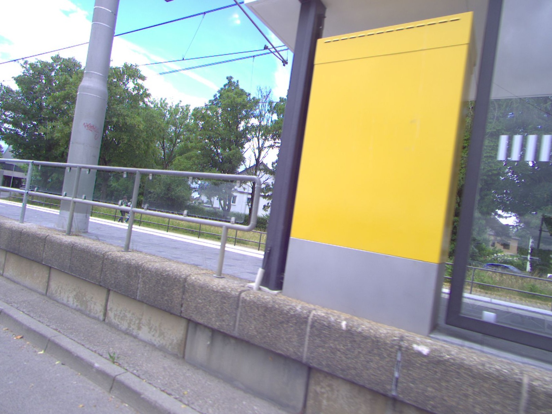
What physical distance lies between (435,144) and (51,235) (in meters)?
4.51

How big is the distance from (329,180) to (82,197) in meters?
3.44

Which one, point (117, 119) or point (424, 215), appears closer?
point (424, 215)

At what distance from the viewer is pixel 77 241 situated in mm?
4116

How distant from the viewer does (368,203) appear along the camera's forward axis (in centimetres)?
238

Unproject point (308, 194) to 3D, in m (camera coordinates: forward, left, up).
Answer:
(2.64, -0.26, 0.10)

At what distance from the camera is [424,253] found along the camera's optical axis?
2132mm

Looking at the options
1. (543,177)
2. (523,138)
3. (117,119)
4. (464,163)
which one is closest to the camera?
(523,138)

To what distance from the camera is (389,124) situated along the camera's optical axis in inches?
92.4

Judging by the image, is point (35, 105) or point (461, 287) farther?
point (35, 105)

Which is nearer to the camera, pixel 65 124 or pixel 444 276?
pixel 444 276

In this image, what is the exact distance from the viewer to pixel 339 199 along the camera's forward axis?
2503 millimetres

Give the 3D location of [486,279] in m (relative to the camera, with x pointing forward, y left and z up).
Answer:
(12.75, -8.09, -2.67)

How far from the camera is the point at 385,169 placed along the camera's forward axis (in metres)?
2.33

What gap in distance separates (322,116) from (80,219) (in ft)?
12.5

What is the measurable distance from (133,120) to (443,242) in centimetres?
3158

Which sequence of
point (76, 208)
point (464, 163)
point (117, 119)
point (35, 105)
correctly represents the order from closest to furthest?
point (464, 163) < point (76, 208) < point (117, 119) < point (35, 105)

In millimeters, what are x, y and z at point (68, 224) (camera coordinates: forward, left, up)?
(4446, 2661, -213)

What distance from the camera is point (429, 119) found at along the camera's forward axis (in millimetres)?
2213

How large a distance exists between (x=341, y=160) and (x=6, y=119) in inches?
1603

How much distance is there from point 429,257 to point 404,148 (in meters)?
0.71

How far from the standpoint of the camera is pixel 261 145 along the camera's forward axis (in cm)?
3419

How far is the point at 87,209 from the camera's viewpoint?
15.9 feet
